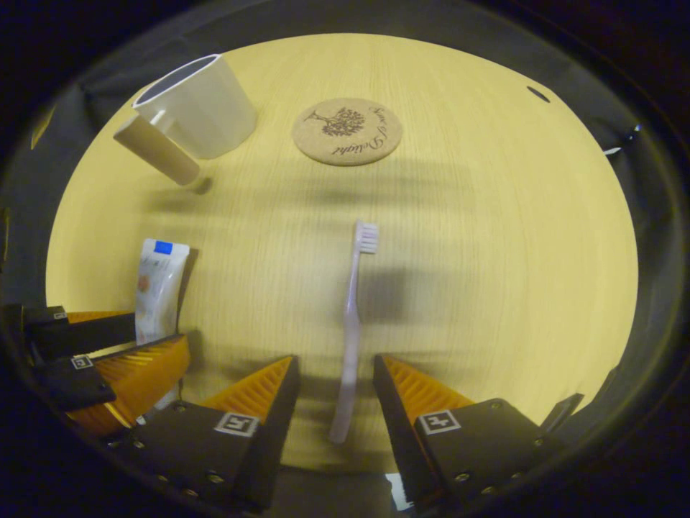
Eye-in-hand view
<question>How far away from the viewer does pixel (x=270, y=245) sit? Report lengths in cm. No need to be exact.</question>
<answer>roughly 12 cm</answer>
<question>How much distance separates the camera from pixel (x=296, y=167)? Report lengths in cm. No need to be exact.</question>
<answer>roughly 12 cm</answer>
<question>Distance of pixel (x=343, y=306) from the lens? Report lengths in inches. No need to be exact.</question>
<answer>roughly 4 in</answer>
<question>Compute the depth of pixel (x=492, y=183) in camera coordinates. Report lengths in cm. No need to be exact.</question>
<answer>roughly 12 cm</answer>
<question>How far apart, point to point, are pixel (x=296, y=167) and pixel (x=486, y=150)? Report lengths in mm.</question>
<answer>roughly 124 mm</answer>
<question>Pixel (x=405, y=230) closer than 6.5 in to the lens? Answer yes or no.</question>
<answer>yes</answer>
